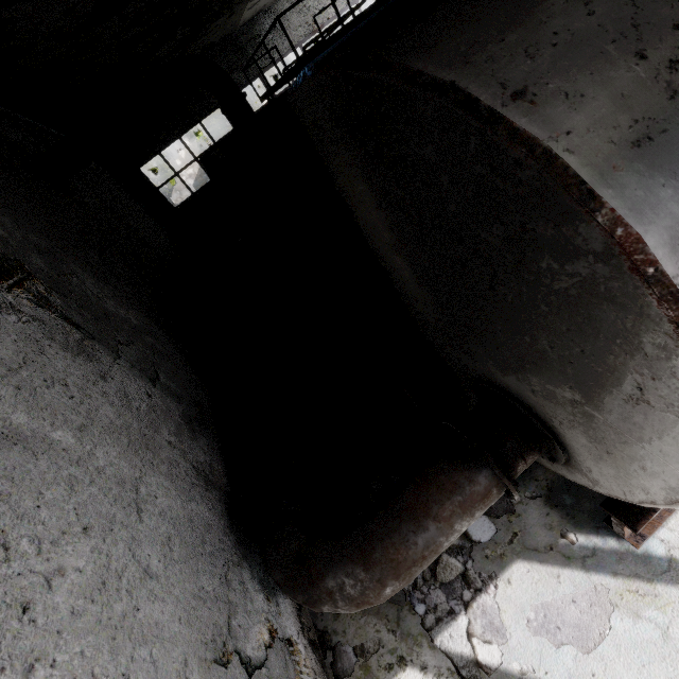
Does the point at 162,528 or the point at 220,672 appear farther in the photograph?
the point at 162,528

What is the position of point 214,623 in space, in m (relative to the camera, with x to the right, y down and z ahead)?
(-0.91, 2.06, 2.47)

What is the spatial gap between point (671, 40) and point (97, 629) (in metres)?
3.46

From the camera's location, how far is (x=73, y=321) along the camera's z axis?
382 centimetres

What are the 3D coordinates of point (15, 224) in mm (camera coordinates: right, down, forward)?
(-4132, -1468, 4328)

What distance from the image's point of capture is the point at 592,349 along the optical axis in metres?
1.45

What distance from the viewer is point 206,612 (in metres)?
2.47

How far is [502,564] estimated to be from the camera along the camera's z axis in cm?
300

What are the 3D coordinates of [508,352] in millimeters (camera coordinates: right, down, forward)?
(1045, 82, 2096)

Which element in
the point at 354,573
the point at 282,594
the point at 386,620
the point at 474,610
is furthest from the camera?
the point at 282,594

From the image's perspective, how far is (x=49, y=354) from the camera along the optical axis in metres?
3.07

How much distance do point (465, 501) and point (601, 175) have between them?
7.29ft

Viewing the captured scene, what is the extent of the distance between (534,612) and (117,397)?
13.8ft

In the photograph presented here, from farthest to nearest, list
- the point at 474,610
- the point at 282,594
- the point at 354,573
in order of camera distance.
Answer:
the point at 282,594 > the point at 474,610 > the point at 354,573

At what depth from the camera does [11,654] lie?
1.46 metres

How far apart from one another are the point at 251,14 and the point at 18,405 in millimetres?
20575

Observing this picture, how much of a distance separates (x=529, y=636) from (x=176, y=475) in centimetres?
330

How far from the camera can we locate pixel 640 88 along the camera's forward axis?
1.03m

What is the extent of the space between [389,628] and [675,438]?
296 cm

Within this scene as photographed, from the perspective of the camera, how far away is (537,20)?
114 centimetres

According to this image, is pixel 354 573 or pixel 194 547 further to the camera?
pixel 194 547

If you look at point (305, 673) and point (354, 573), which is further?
point (305, 673)

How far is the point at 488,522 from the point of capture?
3.25 m
